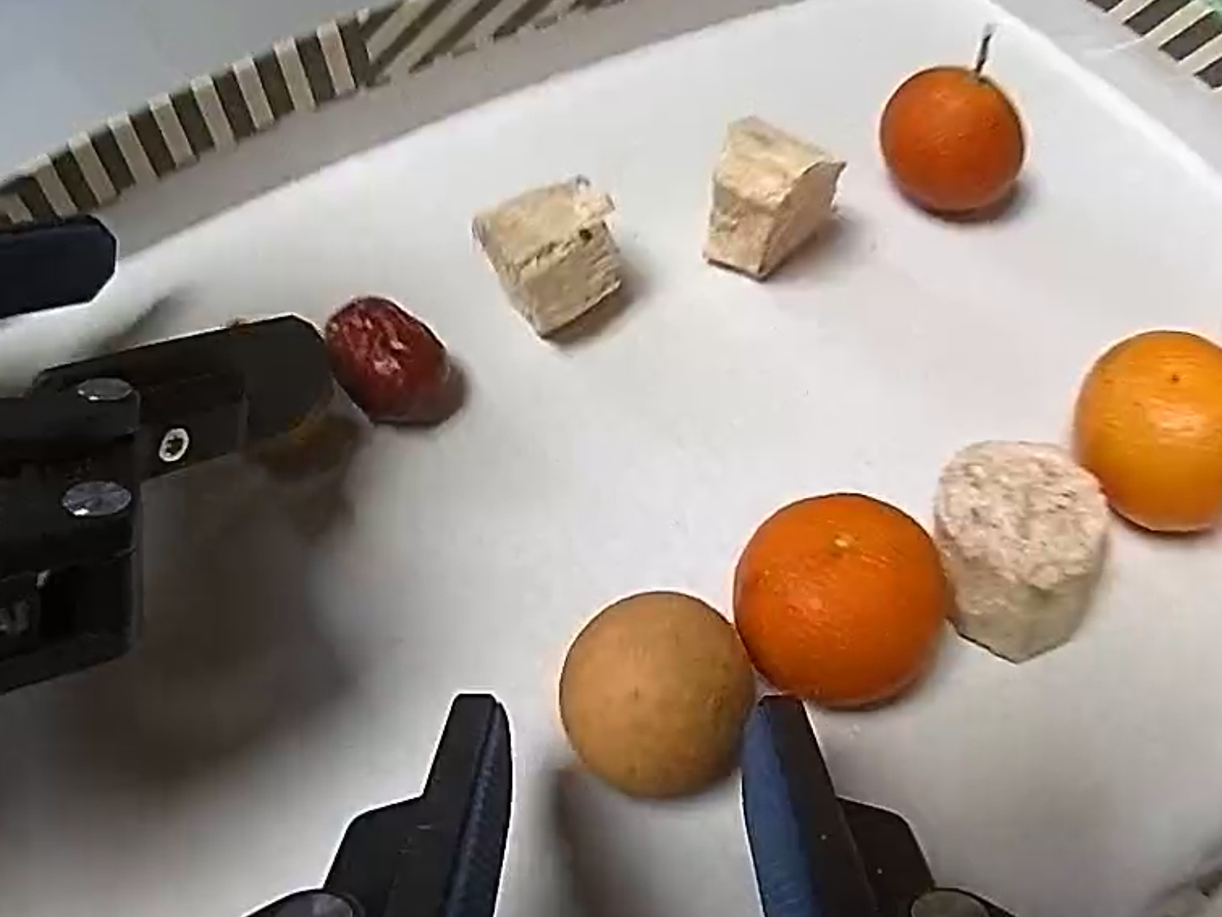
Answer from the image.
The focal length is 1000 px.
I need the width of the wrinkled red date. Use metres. 0.018 metres
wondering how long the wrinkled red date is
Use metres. 0.027 metres
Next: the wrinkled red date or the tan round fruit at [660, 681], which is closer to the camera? the tan round fruit
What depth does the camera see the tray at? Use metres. 0.143 metres
